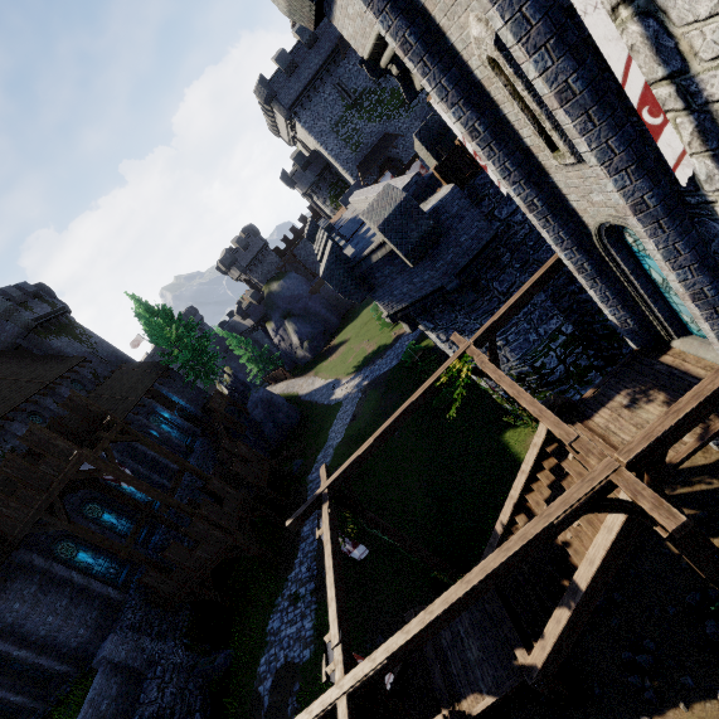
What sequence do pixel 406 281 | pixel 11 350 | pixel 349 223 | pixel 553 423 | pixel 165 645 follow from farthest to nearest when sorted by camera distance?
pixel 11 350, pixel 349 223, pixel 165 645, pixel 406 281, pixel 553 423

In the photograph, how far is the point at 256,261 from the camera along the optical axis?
57.5m

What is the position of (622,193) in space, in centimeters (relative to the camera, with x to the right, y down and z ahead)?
(377, -237, 591)

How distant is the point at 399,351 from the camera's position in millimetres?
34804

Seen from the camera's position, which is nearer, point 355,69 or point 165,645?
point 165,645

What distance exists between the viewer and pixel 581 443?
6.70m

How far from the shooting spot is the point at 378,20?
23.9 feet

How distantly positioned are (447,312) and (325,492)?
813 cm

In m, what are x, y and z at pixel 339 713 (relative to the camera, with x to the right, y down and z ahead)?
(-0.35, 6.18, 6.80)

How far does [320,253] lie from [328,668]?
15.5 metres

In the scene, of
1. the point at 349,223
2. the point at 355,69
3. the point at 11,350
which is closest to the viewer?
the point at 349,223

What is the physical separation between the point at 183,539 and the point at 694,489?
26.4 metres

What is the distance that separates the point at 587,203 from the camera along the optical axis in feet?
26.0

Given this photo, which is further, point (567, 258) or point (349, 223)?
point (349, 223)

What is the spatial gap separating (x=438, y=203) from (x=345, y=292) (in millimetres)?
4542

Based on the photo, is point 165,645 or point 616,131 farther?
point 165,645

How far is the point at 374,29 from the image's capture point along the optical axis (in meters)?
7.78

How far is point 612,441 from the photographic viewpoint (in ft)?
30.3

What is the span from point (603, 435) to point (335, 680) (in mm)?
7823

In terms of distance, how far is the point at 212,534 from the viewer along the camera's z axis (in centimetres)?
1961

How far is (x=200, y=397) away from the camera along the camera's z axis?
137ft

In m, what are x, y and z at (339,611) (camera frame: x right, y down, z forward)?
(-0.43, 5.44, 8.49)

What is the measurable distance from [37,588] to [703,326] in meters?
26.5
